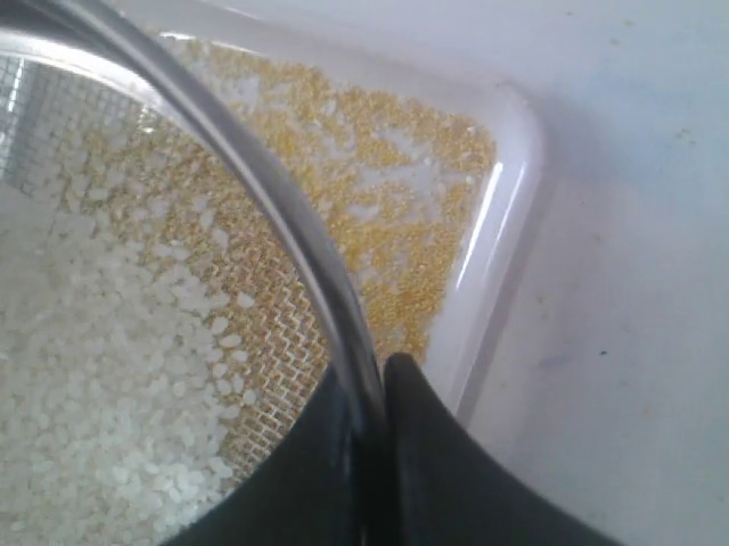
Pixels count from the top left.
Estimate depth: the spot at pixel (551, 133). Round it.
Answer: 0.19 metres.
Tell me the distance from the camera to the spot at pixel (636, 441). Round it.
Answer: 0.20 metres.
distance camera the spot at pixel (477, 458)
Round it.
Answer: 0.08 metres.
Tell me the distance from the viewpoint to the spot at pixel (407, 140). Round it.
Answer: 0.20 metres.
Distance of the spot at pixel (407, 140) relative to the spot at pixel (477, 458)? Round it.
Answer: 0.14 metres.
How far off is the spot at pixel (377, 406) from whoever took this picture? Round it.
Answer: 0.10 metres.
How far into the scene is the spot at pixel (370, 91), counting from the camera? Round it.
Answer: 0.20 metres.
